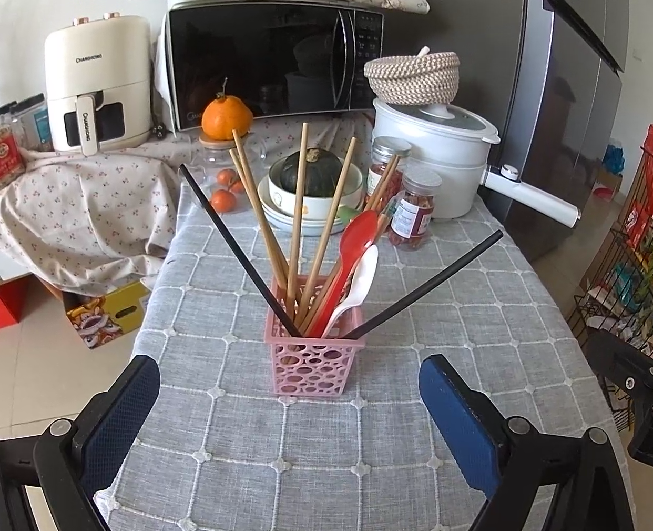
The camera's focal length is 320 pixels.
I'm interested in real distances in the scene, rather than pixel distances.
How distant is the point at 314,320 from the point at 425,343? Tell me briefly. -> Around 0.163 m, point to point.
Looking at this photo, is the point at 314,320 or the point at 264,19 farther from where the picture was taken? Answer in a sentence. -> The point at 264,19 lies farther out.
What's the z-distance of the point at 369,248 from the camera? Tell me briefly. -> 0.259 m or so.
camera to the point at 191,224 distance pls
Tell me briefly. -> Depth: 0.500 m.
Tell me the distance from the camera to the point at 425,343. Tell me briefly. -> Depth: 0.369 m.
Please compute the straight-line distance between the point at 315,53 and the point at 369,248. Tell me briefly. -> Roughly 0.524 m.
